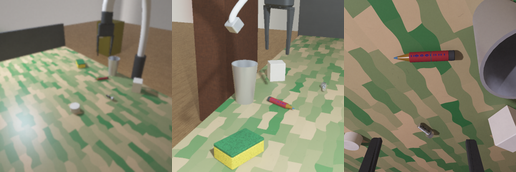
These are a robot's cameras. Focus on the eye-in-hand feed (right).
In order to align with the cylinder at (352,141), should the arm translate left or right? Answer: Confirmed: left.
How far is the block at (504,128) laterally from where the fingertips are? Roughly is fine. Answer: Maybe 5 in to the right.
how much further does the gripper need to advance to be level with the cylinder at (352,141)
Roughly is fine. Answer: Something like 5 in.
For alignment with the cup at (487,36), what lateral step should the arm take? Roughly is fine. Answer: Probably 2 in to the right.
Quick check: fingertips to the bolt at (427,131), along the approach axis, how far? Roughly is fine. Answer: 5 in forward.
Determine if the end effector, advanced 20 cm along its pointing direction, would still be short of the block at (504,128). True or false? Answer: false
